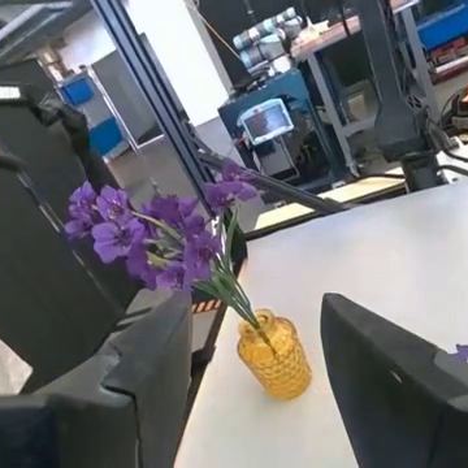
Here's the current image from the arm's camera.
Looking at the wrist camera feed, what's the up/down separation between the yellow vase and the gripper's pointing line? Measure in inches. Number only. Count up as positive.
-10.3

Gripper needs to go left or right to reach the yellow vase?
right

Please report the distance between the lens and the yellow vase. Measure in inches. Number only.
19.3

